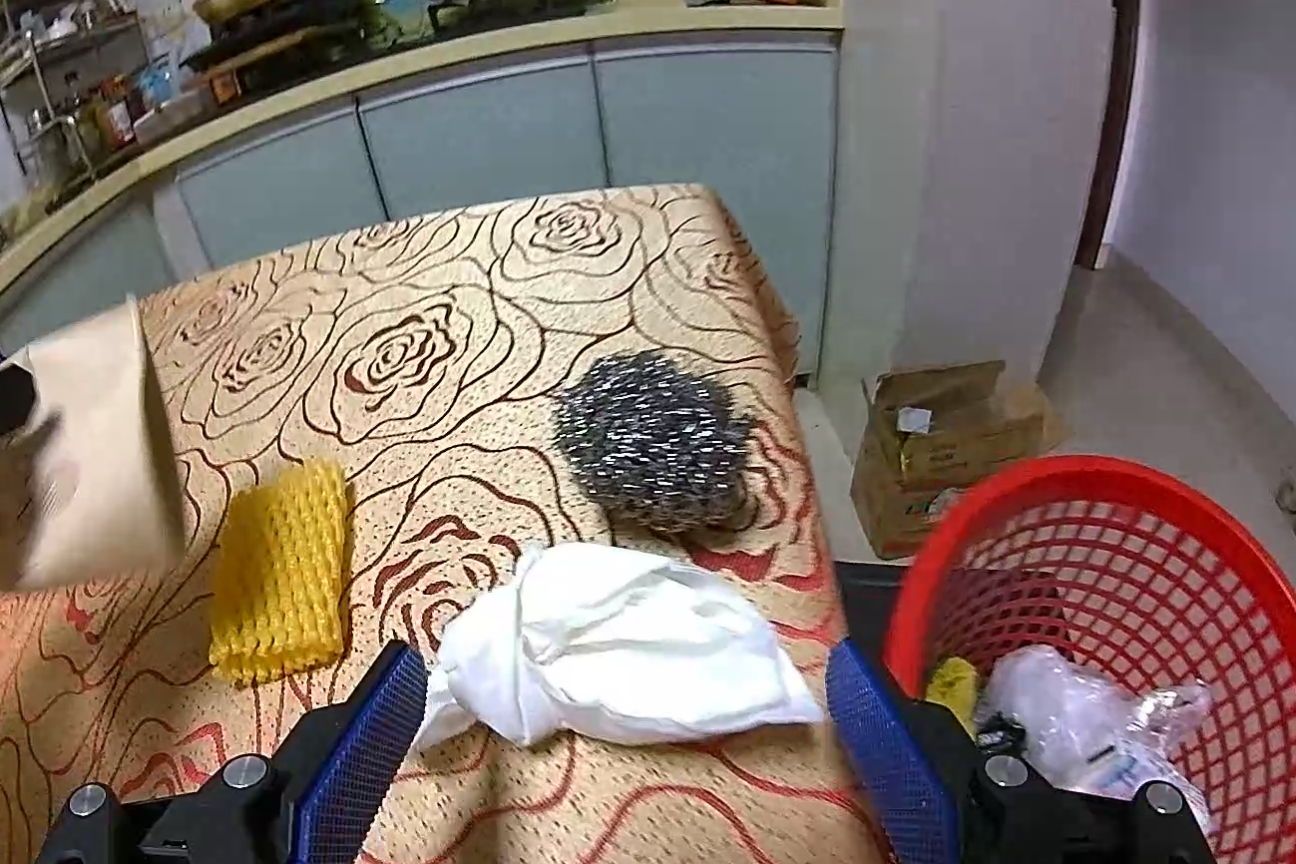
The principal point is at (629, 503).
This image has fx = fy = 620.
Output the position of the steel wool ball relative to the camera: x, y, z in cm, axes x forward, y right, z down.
(15.6, 0.8, -1.2)

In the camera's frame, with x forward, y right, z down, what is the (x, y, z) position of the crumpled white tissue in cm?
(12.9, -0.1, 3.5)

